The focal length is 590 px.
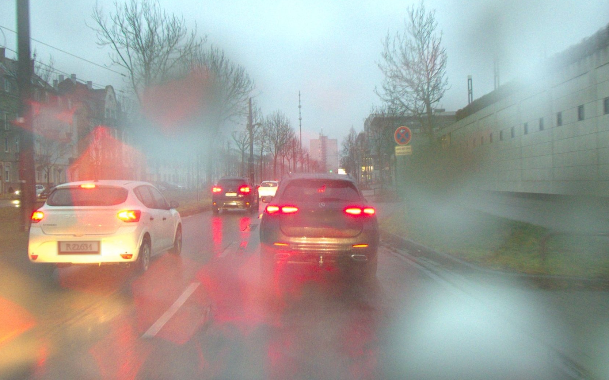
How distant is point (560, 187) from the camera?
2713 cm

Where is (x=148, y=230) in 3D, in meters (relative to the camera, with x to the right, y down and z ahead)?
(-2.45, 0.61, 9.36)

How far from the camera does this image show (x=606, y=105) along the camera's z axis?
22.2 m

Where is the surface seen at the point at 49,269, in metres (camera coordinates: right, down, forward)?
(-3.62, 1.08, 8.50)

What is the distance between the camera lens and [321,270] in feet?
27.4

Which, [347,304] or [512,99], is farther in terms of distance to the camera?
[512,99]

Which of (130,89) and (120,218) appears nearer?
(120,218)

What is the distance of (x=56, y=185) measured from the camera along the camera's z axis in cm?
898

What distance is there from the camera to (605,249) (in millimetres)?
9761

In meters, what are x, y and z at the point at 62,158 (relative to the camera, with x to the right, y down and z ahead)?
(-3.52, -0.44, 8.66)

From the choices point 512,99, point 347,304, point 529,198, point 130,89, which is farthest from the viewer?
point 512,99

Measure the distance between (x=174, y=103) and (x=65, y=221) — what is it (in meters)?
18.4

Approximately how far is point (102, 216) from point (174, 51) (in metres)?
17.4

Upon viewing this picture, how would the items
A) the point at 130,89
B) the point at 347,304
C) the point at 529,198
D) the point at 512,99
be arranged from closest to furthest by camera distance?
the point at 347,304, the point at 130,89, the point at 529,198, the point at 512,99

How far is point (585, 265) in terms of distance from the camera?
8134 millimetres

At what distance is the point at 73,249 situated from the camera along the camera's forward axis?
27.9 ft

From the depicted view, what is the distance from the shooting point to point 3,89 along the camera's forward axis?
17252mm

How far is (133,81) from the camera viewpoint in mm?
23897

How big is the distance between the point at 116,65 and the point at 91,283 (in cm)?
1669

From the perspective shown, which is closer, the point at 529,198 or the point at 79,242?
the point at 79,242

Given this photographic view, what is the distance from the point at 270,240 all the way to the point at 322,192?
97 centimetres

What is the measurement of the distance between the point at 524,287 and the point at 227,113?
3118 cm

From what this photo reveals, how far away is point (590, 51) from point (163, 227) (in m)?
20.7
